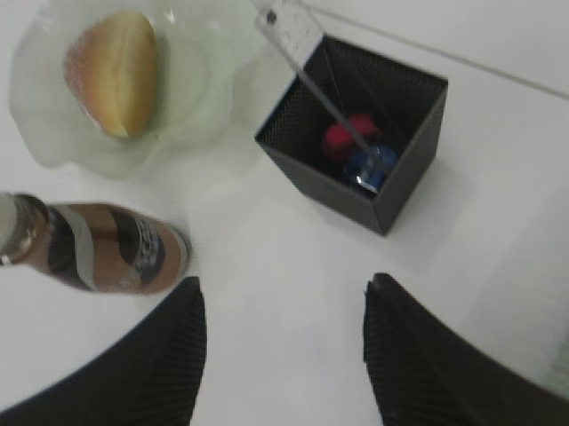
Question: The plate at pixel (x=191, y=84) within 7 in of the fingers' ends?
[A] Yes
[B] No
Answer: B

